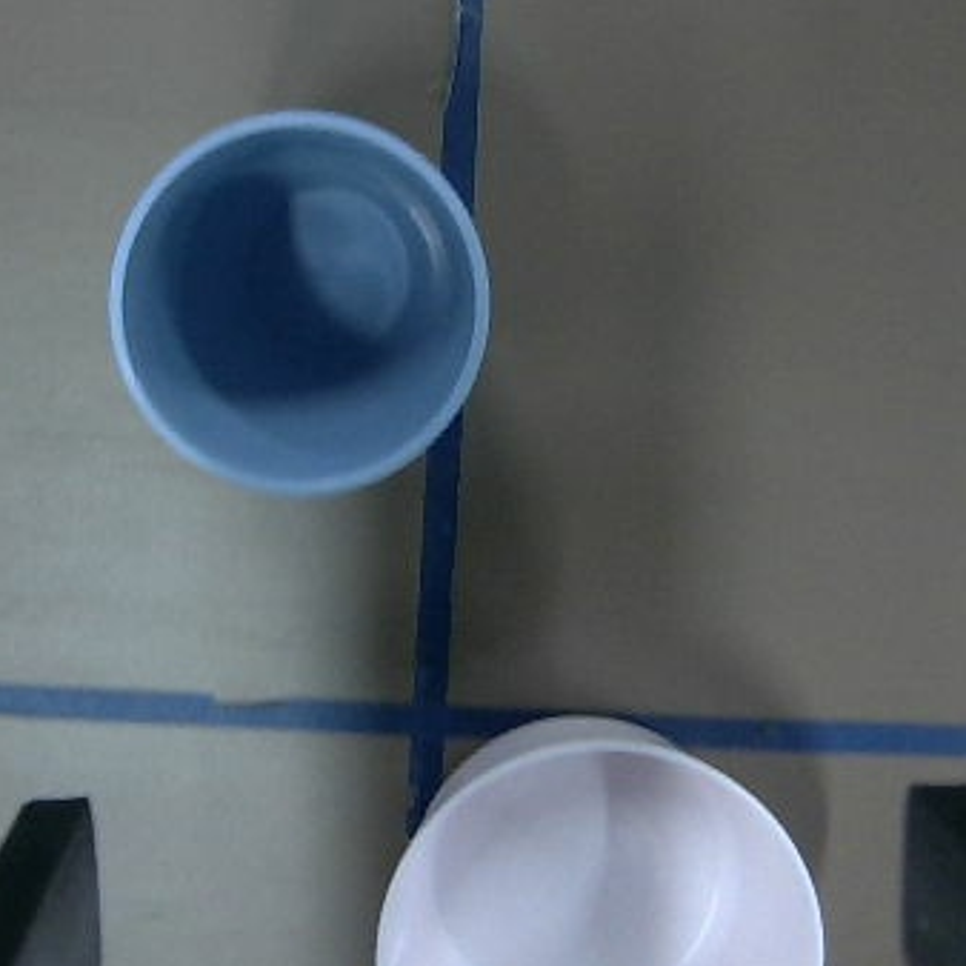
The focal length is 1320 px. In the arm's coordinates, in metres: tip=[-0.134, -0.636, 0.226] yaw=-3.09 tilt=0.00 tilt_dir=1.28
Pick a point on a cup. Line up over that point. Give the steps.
Cup: at (301, 270)
Where the gripper would land: (431, 457)
Offset right in the image: about -0.037 m
Offset up in the image: about 0.055 m
Image right, in the arm's axes = (cos(yaw), sin(yaw)) = (cos(-3.09), sin(-3.09)) = (-0.999, -0.052)
Image up, in the arm's axes = (-sin(yaw), cos(yaw)) = (0.052, -0.999)
Move = offset right * image right + offset up * image up = -0.037 * (-0.999, -0.052) + 0.055 * (0.052, -0.999) = (0.040, -0.053) m
Goal = tip + move = (-0.134, -0.636) + (0.040, -0.053) = (-0.094, -0.689) m
Length of the move = sqrt(0.040^2 + (-0.053)^2) = 0.066 m
Already lined up (within 0.02 m)? 0.066 >= 0.02, so no
